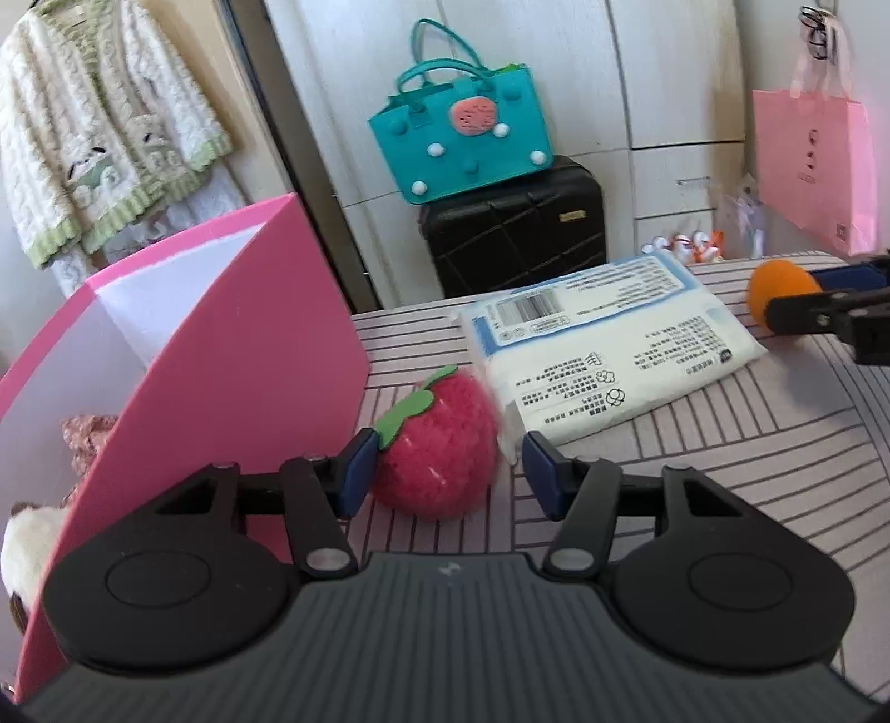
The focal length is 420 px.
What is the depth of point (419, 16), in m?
0.626
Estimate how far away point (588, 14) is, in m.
0.601
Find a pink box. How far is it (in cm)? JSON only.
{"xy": [221, 342], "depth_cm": 11.4}
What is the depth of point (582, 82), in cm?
70.5
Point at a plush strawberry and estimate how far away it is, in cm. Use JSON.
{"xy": [437, 462], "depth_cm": 13.6}
